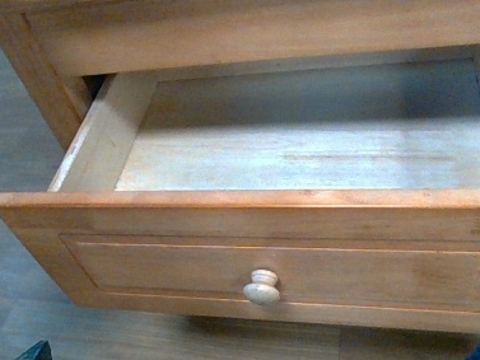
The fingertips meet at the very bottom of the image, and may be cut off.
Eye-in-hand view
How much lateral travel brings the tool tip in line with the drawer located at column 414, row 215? right: 10.5 centimetres
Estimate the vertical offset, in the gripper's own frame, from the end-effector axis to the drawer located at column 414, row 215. down: 5.8 centimetres
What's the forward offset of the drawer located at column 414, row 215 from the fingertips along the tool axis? 17.4 centimetres
